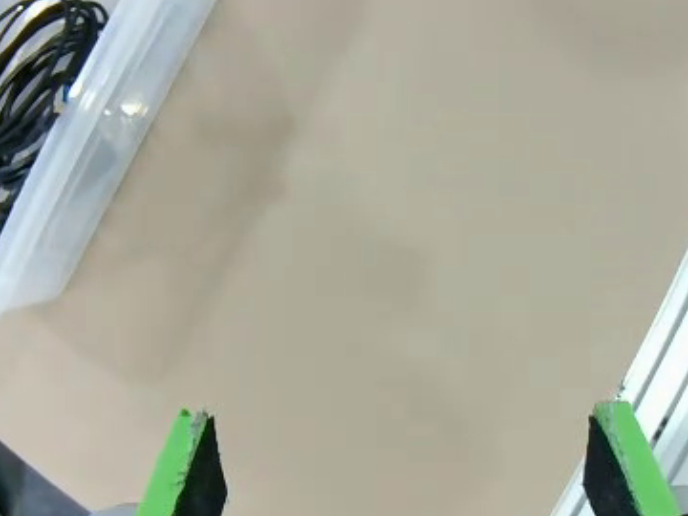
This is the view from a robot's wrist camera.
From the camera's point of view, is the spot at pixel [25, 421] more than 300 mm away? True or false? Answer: true
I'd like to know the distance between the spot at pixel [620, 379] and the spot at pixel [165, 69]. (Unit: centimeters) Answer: ~37.0 cm
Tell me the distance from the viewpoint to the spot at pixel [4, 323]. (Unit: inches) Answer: ~20.8 in
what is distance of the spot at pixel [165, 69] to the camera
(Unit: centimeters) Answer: ~46.4 cm
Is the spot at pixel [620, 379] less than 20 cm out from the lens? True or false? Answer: false
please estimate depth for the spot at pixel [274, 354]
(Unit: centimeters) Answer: ~46.6 cm
